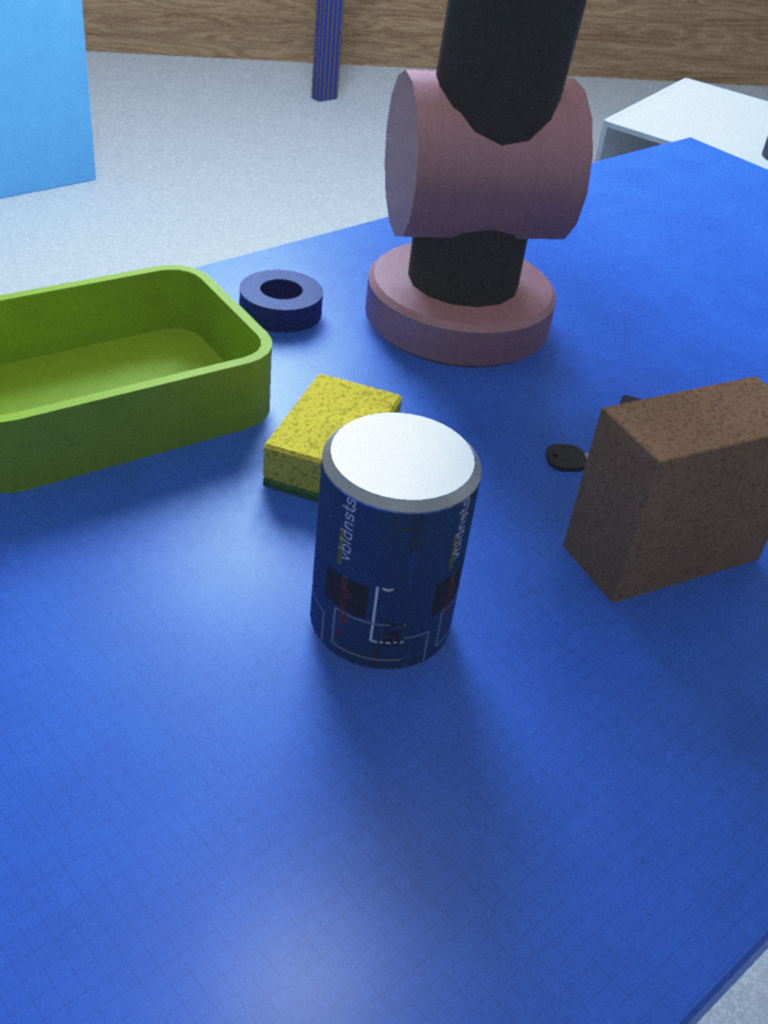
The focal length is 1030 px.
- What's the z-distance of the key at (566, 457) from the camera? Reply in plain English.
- It's about 668 mm away.
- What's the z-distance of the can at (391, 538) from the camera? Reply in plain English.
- It's about 457 mm away.
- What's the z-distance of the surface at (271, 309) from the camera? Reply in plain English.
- It's about 748 mm away.
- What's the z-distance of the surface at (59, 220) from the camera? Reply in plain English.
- It's about 2621 mm away.
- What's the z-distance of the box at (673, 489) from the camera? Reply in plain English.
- It's about 528 mm away.
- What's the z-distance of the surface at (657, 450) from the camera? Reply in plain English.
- It's about 515 mm away.
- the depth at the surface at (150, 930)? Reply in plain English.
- Approximately 402 mm.
